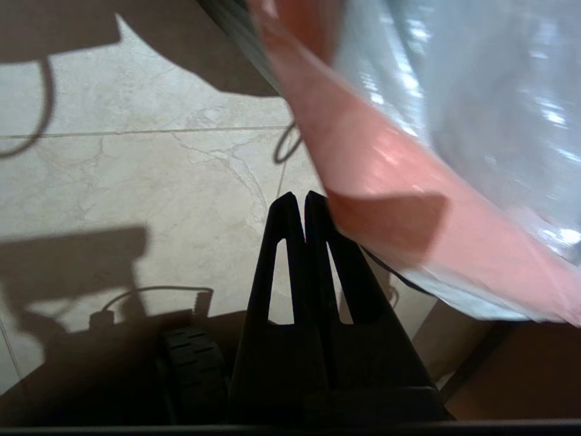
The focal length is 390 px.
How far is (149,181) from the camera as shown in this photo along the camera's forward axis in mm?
378

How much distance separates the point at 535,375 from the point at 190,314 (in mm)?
1055

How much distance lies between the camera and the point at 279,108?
1.303 feet

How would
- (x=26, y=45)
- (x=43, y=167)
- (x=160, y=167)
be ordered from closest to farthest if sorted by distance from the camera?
(x=26, y=45), (x=43, y=167), (x=160, y=167)

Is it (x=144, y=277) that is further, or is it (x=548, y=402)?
(x=548, y=402)

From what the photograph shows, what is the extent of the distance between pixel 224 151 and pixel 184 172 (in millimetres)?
45

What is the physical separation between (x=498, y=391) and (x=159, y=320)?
1.133 metres

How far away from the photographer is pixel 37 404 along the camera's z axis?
19.37 inches

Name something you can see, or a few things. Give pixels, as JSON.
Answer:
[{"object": "new bag", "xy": [393, 181]}]

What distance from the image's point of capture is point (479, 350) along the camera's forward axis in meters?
1.272

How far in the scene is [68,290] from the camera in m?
0.410

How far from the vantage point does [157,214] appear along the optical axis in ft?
1.328

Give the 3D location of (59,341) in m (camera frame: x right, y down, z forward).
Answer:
(-0.273, 0.145, 0.446)

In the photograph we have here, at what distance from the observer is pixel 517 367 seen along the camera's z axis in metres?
1.172

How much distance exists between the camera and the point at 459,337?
3.741ft

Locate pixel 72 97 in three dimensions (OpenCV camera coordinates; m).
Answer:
(-0.171, -0.095, 0.300)

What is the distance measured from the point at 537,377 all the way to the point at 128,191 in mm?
1217
